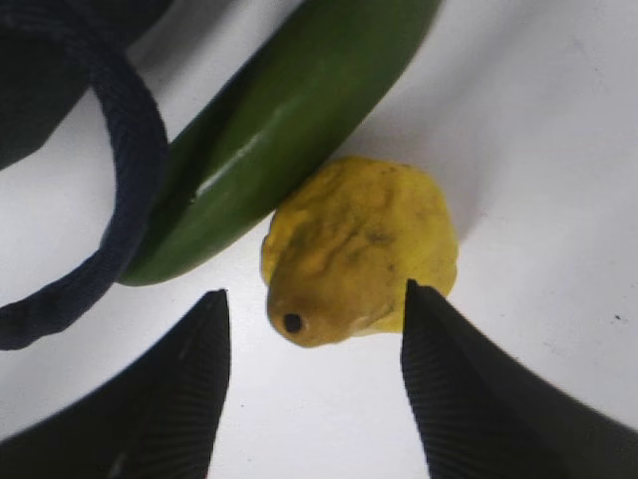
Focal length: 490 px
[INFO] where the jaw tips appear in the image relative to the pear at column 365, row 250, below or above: Below.
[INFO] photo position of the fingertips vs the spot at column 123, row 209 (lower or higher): Lower.
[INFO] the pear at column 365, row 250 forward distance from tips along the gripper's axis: 3.2 centimetres.
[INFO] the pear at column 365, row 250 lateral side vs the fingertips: Right.
